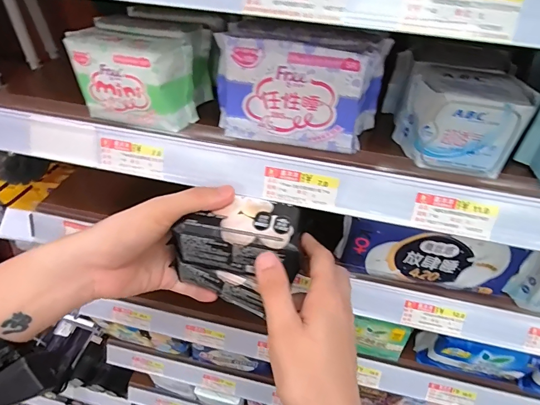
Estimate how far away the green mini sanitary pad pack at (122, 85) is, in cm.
32.3
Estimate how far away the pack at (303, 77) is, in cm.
31.2
